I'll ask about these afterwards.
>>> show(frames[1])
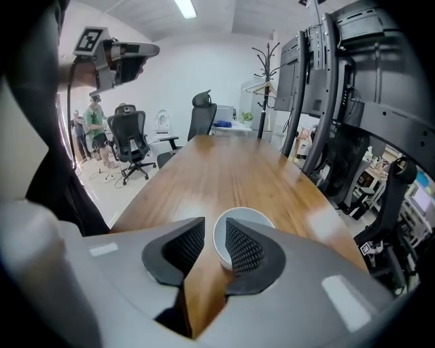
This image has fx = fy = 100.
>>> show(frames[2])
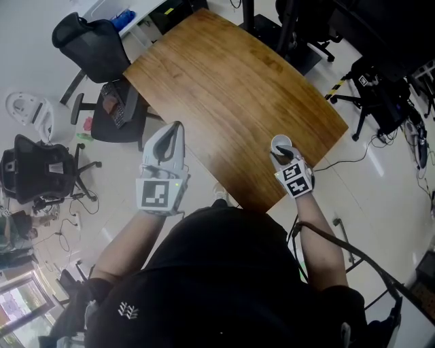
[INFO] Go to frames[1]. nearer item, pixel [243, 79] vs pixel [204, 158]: pixel [204, 158]
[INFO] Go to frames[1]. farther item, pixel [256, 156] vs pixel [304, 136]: pixel [304, 136]
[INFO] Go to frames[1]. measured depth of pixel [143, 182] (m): 1.39
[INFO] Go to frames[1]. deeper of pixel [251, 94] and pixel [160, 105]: pixel [160, 105]
